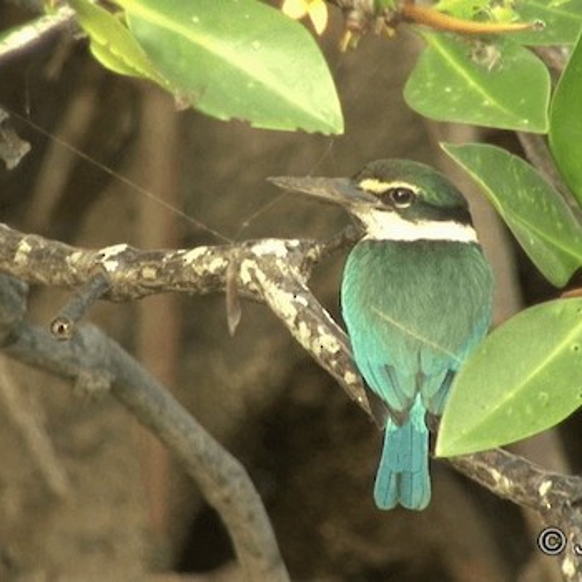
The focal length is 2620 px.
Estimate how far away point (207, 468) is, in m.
1.617
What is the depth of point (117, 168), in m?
1.665
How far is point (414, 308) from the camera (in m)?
1.483
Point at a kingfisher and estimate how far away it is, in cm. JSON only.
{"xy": [409, 303], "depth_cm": 148.2}
